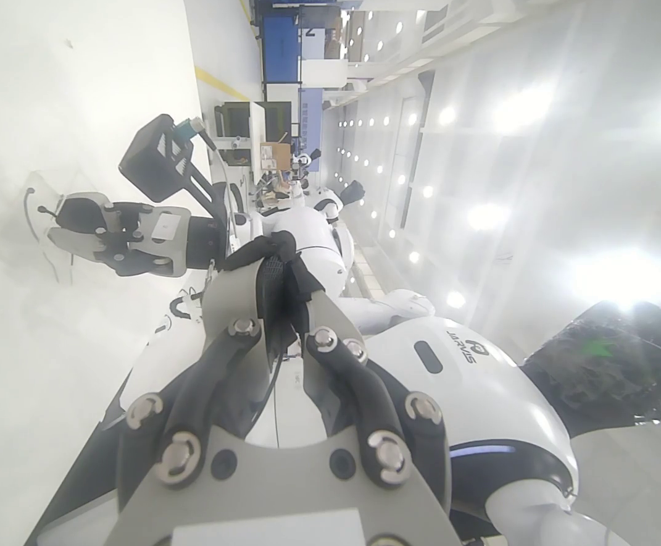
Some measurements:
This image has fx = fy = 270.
depth at the spot at (x=517, y=298) (m) = 4.48
box in view = true
direct distance the spot at (x=431, y=7)–the spot at (x=246, y=267) (m) = 6.09
